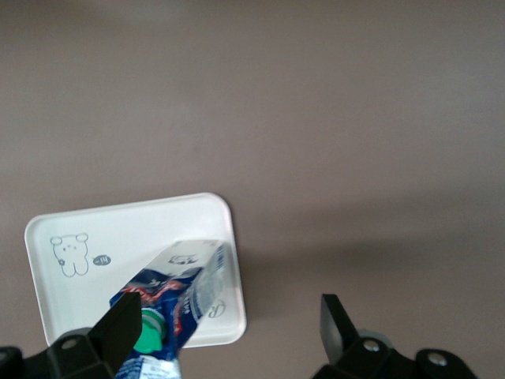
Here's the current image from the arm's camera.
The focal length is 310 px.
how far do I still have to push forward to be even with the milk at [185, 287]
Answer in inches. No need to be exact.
Roughly 5 inches.
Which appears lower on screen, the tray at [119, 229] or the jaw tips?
In the image, the jaw tips appear lower than the tray at [119, 229].
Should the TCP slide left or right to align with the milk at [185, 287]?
Going by the photo, left.
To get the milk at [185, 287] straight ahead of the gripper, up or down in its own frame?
It's down in the gripper's frame.
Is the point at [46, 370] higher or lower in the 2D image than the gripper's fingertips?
In the 2D image, the point at [46, 370] appears lower than the gripper's fingertips.
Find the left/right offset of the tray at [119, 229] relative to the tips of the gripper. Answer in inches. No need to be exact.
From here, 7 inches to the left.
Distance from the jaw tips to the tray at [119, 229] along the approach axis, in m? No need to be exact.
0.28 meters.
